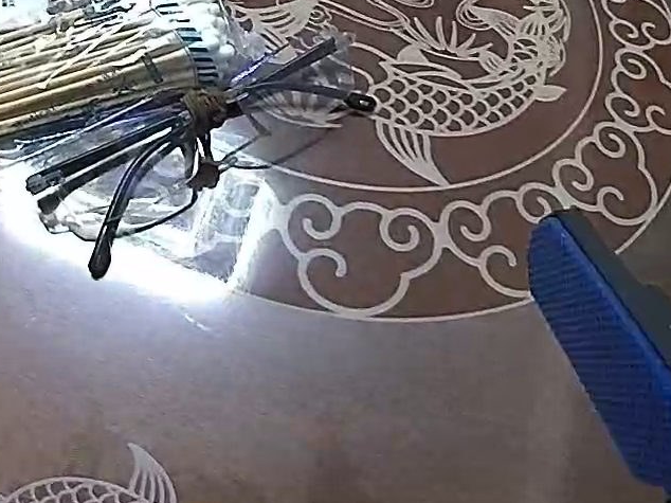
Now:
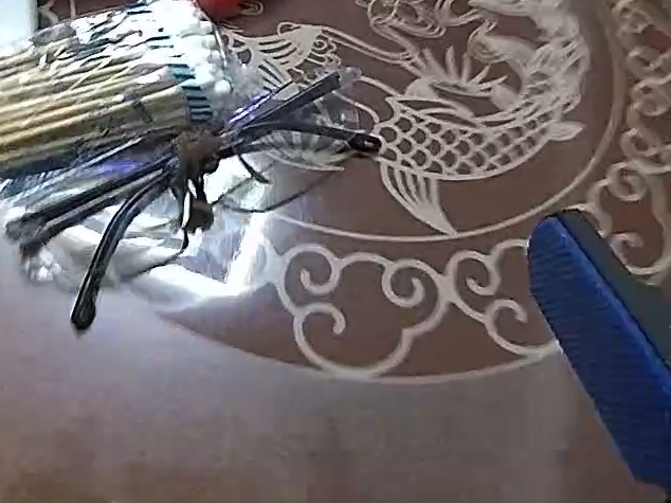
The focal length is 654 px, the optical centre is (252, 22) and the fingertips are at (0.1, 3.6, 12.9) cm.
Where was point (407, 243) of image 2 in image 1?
[402, 193]
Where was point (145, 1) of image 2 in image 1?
out of view
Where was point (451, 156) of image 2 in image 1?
[442, 114]
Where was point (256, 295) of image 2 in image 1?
[262, 242]
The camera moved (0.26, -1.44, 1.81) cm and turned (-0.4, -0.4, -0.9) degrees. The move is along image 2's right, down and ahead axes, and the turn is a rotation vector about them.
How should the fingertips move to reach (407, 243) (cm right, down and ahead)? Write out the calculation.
Same point in image 1: (402, 193)
Lens distortion: too large to triangulate
Depth: about 22.0 cm
Right of the camera: about 5.5 cm
Down from the camera: about 7.9 cm
From the fingertips = (right, down, depth) - fingertips = (5.5, 7.9, 22.0) - (0.1, 3.6, 12.9) = (5.4, 4.3, 9.1) cm
Between the fingers? no
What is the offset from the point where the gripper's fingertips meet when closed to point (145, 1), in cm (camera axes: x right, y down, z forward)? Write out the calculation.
Same point in image 1: out of view, so can't triangulate
Depth: about 25.8 cm
Right of the camera = (x - centre x) * depth / focal length = (145 - 252) * 25.8 / 654 = -4.2 cm
Down from the camera = (y - centre y) * depth / focal length = (1 - 22) * 25.8 / 654 = -0.8 cm
From the fingertips = (right, down, depth) - fingertips = (-4.2, -0.8, 25.8) - (0.1, 3.6, 12.9) = (-4.3, -4.4, 12.9) cm
Between the fingers? no
